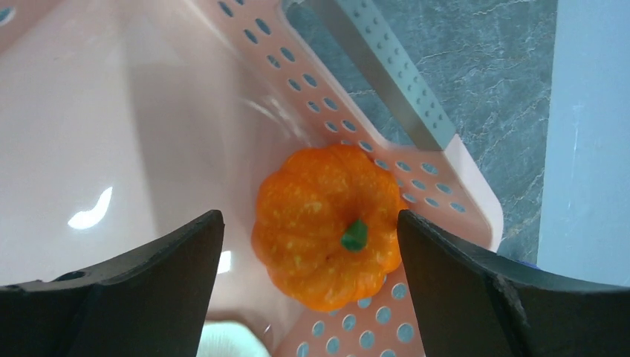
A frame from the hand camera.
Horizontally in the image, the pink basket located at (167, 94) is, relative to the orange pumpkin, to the left.
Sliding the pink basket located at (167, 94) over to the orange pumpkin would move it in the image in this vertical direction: down.
